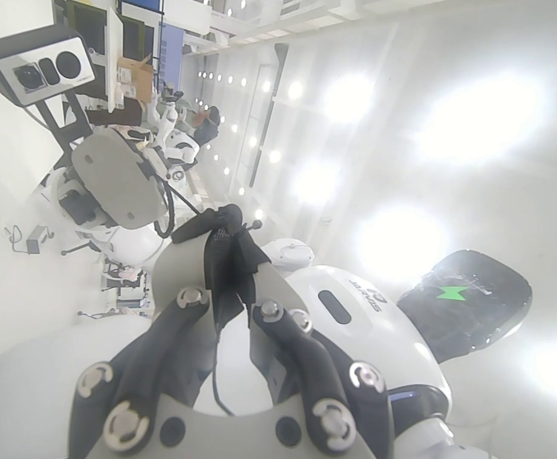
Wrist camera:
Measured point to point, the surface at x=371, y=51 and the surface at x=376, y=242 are 3.0 meters apart.
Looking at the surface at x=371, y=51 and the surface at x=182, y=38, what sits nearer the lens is the surface at x=371, y=51.
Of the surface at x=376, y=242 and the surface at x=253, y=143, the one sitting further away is the surface at x=253, y=143.
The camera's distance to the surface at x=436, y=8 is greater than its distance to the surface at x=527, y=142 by 0.8 meters.
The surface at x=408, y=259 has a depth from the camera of 4.2 meters.
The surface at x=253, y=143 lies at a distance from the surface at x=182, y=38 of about 2.6 meters.
